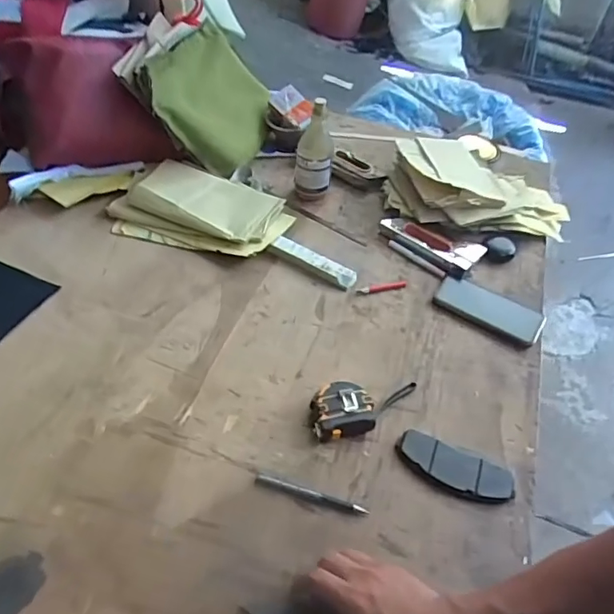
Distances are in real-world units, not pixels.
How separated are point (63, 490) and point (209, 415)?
0.615 ft

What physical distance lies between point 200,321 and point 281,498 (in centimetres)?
30.2

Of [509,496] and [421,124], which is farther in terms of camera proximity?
[421,124]

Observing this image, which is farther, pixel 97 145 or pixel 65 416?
pixel 97 145

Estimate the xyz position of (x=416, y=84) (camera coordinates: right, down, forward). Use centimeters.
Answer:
(30.9, -62.6, 145.7)

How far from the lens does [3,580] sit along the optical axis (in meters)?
0.522

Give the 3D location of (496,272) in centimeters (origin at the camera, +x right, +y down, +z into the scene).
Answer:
(33.4, -6.1, 91.1)

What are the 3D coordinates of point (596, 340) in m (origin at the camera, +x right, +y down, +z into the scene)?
(1.149, 0.132, 2.060)

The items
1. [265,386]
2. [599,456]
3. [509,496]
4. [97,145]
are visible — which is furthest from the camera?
[599,456]

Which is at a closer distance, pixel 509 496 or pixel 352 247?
pixel 509 496

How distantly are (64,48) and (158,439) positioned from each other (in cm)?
78.9

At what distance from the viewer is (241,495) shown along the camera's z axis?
60.8cm

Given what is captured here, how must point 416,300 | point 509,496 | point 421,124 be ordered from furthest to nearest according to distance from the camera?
point 421,124, point 416,300, point 509,496

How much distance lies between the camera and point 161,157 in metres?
1.022

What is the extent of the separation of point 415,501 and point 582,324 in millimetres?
1780

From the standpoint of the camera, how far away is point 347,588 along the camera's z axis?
1.584 feet

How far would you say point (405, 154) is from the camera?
1.034 metres

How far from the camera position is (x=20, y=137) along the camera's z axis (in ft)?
3.250

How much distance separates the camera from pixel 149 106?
93.9 cm

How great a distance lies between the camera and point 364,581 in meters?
0.486

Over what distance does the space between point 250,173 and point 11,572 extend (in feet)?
2.487

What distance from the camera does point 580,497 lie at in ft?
5.284

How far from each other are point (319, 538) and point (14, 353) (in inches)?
18.55
